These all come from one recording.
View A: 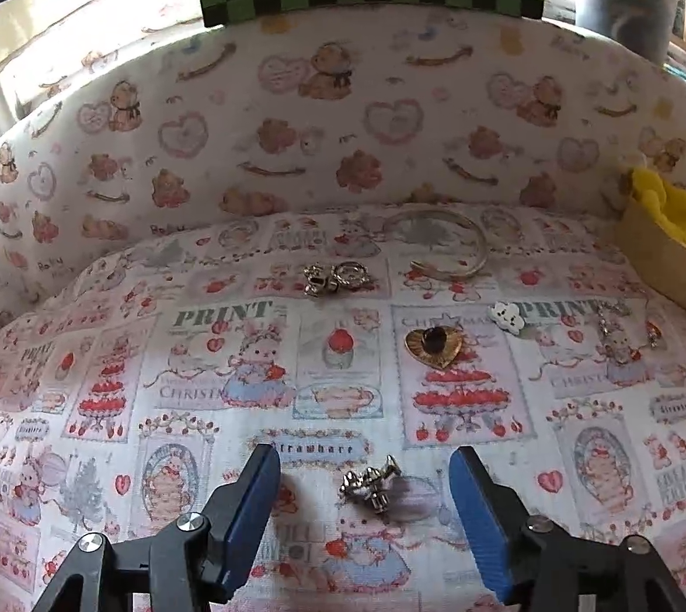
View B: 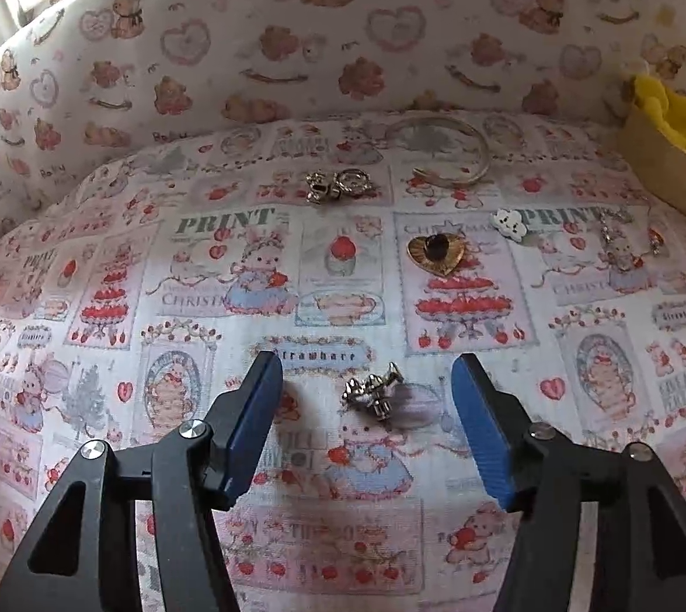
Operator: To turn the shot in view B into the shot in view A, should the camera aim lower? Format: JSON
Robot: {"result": "no"}
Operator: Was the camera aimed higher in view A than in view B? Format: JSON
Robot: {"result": "yes"}
